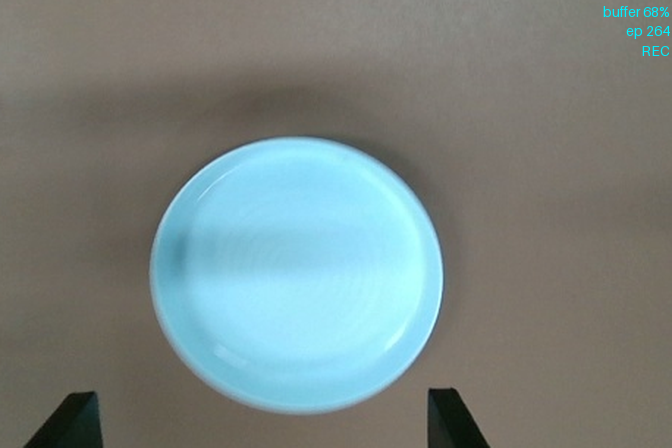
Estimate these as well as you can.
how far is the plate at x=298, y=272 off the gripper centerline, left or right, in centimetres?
1 right
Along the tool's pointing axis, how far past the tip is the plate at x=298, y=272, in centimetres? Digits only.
22
